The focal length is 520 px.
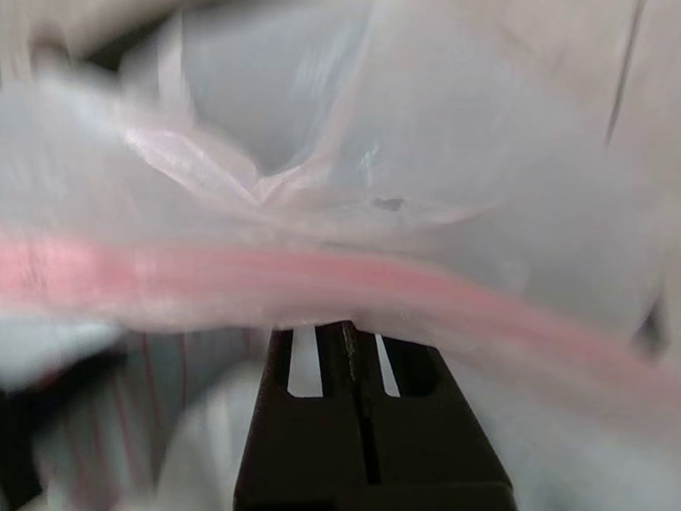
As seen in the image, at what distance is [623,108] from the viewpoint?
338mm

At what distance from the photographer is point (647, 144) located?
34.0 cm

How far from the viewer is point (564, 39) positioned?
0.339 m

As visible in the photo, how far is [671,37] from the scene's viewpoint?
321 millimetres

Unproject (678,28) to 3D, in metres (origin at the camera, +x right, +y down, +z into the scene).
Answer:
(0.197, -0.133, 0.319)

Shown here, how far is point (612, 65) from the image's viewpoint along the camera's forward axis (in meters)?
0.334

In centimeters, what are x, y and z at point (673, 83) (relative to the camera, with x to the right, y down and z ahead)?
(19.9, -10.4, 32.7)

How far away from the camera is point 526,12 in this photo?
0.342 meters

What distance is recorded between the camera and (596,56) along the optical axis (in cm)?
33.6

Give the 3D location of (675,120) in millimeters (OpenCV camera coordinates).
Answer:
(204, -82, 332)

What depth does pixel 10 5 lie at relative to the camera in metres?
0.501

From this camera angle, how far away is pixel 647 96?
333 millimetres
